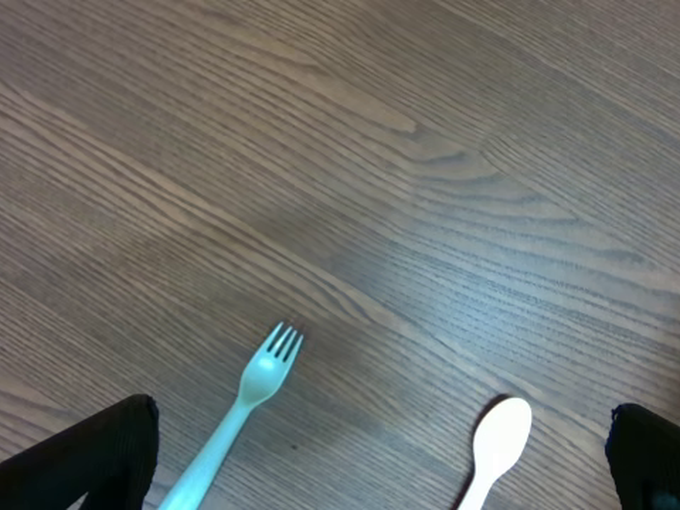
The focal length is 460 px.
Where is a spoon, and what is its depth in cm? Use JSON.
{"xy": [503, 429], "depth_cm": 30.5}
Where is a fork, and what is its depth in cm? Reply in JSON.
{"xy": [269, 363], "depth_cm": 29.8}
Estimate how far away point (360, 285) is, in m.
0.313
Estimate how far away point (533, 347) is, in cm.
31.6
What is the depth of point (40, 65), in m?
0.315
